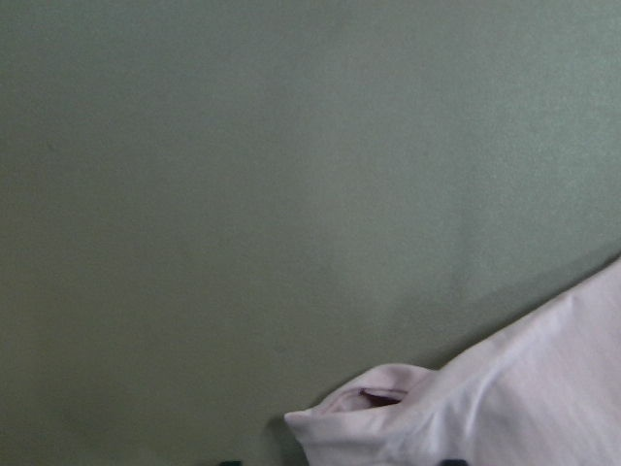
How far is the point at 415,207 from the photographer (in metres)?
0.164

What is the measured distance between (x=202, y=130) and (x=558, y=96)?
13.4 cm

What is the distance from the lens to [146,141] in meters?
0.165

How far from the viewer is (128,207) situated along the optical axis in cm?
16.3

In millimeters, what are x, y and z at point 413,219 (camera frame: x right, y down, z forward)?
(37, -6, 164)

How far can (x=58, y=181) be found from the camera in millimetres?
163

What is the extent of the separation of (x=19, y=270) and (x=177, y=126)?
0.075 metres

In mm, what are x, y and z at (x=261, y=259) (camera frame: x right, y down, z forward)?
(-18, 9, 161)

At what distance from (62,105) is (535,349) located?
0.624 feet

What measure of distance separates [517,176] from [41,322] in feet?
0.586

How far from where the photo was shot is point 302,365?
0.157 metres

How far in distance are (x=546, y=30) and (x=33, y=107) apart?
0.642ft

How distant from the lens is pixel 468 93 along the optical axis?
170 mm

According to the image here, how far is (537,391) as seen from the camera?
15.4 cm

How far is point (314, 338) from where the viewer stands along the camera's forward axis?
158 millimetres

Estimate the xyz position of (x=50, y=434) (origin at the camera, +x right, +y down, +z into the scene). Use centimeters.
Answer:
(-8.9, 6.8, 15.3)

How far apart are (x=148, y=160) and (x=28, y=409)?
95 millimetres

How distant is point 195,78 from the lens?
0.168m
